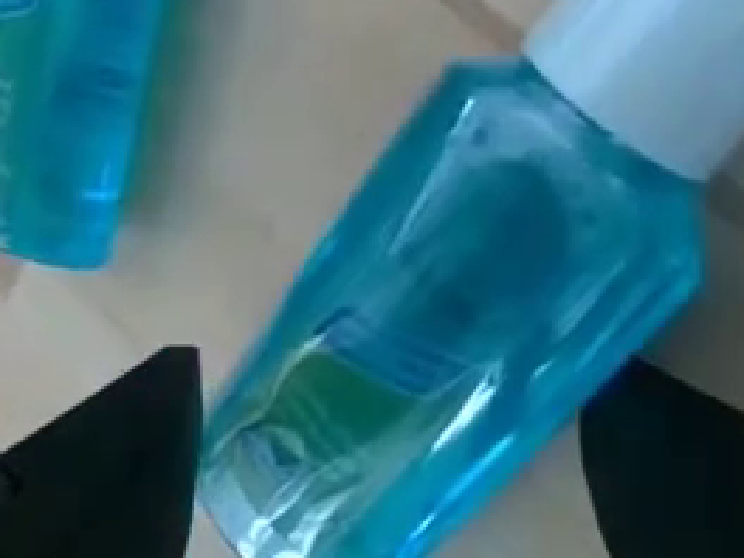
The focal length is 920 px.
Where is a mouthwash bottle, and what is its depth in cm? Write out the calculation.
Pixel: (503, 269)
Edges: (378, 160), (632, 353)
Span in the image = sqrt((632 - 378)^2 + (353 - 160)^2) = 319 px
Physical span ≈ 3.2 cm
Distance from the camera = focal length * physical span / span in the image = 920 * 3.2 / 319 = 9.2 cm
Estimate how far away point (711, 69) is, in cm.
8.6
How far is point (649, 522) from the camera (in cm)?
8.7
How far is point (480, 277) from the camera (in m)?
0.089
